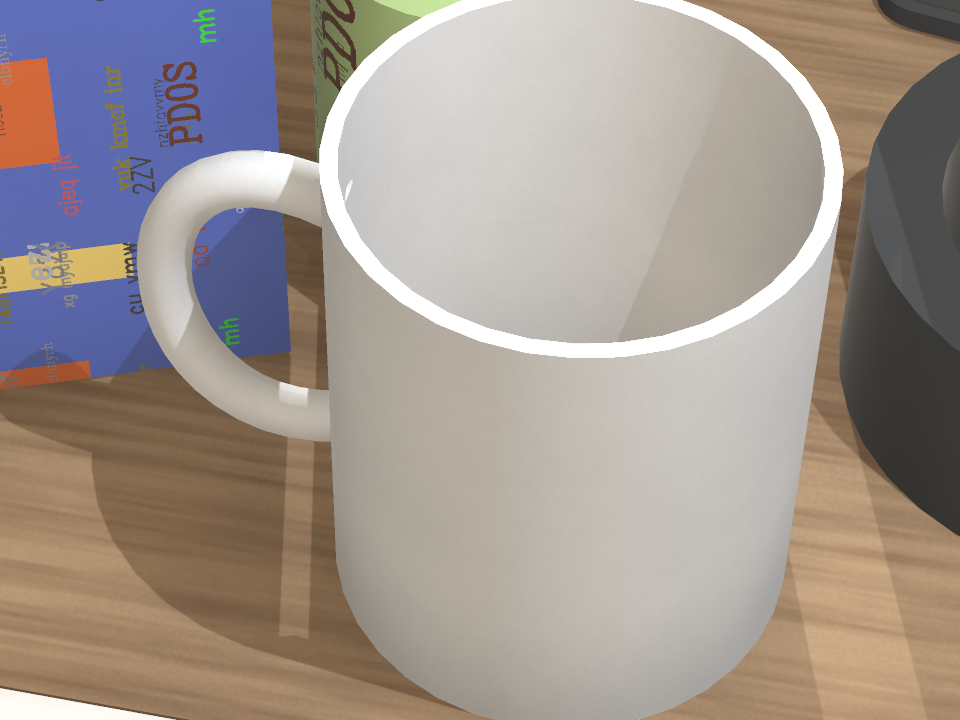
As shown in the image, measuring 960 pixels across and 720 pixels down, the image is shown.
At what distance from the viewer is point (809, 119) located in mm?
489

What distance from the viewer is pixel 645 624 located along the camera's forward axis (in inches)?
20.08

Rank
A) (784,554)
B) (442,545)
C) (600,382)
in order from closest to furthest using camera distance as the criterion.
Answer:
(600,382)
(442,545)
(784,554)

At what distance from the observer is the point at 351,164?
498mm

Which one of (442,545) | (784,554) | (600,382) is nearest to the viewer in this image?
(600,382)

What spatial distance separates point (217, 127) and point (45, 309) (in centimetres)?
5.7

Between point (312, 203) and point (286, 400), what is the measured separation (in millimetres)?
59

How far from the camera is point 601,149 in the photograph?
53.5 centimetres

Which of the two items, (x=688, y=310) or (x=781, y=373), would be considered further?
(x=688, y=310)

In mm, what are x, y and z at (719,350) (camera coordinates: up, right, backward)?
(2, 38, -460)

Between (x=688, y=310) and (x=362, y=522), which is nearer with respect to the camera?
(x=362, y=522)

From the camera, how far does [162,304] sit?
1.724 ft

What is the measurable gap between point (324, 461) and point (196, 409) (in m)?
0.029

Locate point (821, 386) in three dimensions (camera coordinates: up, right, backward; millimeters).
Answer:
(-5, 69, -586)

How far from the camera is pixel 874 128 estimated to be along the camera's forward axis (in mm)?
634

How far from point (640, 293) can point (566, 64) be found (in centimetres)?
6.0

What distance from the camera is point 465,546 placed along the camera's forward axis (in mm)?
497

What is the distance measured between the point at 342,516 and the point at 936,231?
0.124m

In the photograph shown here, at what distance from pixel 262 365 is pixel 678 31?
0.414ft

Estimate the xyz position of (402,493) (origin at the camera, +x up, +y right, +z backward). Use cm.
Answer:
(-2.3, -1.3, -49.7)

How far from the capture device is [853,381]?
574 mm

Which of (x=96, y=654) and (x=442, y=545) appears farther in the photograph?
(x=96, y=654)

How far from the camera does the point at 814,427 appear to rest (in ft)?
1.899
